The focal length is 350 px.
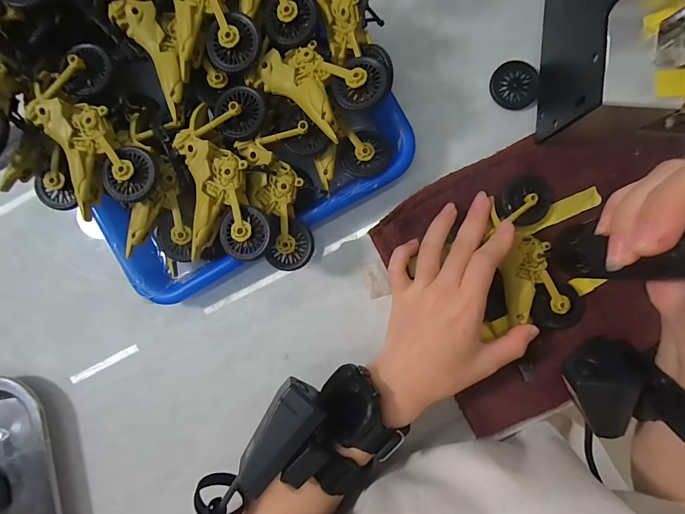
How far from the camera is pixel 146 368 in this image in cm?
30.2

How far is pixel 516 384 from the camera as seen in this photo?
0.278 meters

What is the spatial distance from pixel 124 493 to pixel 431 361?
0.283 metres

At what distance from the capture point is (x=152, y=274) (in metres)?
0.274

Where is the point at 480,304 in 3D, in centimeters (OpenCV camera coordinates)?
(9.4, 3.2, 23.7)

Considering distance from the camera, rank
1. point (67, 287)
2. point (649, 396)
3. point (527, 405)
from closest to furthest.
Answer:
point (649, 396)
point (527, 405)
point (67, 287)

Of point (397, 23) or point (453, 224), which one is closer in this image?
point (453, 224)

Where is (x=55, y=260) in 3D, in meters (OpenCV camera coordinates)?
(-0.250, 0.003, 0.305)

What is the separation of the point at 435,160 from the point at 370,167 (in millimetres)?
61

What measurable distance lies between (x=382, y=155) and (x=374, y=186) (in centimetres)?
2.5

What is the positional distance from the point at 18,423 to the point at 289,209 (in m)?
0.294

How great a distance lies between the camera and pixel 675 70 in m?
0.203

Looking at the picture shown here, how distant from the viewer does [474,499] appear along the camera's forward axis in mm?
201

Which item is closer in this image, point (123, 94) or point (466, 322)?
point (466, 322)

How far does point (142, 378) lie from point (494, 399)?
0.293 meters

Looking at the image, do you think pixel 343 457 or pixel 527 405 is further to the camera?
pixel 527 405

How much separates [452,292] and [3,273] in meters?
0.380

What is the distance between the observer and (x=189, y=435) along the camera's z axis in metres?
0.299

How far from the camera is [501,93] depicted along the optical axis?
0.286 m

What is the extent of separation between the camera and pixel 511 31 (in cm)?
28.2

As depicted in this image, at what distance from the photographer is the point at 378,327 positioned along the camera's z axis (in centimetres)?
29.5

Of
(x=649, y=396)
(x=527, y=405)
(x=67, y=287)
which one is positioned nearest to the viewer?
(x=649, y=396)

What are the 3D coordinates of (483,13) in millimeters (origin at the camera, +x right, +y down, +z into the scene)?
(116, -200, 286)
